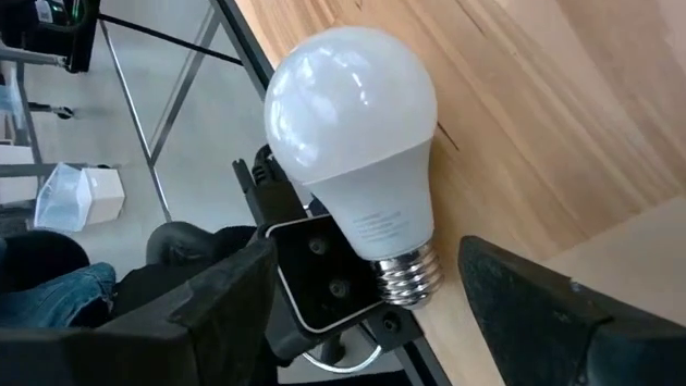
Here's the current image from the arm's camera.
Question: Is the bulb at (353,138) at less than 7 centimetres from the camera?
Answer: No.

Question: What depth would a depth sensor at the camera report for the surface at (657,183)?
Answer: The surface at (657,183) sits about 9.1 centimetres away.

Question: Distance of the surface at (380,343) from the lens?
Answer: Estimated at 15.3 centimetres.

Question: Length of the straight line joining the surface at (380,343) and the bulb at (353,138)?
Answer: 9.9 centimetres

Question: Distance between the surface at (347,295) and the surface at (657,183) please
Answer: The distance is about 9.9 centimetres.

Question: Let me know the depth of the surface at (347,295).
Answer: The surface at (347,295) sits about 13.4 centimetres away.

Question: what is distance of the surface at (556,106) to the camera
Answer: Its depth is about 10.4 centimetres.

